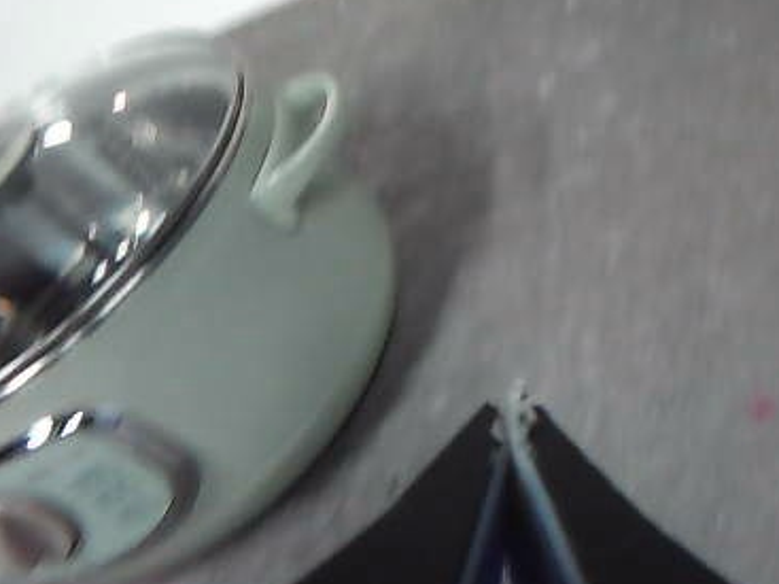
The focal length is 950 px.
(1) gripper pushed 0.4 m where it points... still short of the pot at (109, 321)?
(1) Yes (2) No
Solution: 2
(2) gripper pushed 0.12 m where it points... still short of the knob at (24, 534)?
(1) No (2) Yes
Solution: 2
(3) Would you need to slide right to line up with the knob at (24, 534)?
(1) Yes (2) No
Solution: 2
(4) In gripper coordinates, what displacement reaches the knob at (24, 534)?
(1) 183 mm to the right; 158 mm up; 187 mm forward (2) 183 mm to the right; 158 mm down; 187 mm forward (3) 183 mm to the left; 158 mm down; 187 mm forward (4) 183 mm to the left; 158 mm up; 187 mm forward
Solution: 3
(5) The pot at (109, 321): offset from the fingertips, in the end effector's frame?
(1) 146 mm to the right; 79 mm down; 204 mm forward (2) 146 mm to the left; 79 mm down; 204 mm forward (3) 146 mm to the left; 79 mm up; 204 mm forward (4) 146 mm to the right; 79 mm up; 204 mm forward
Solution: 2
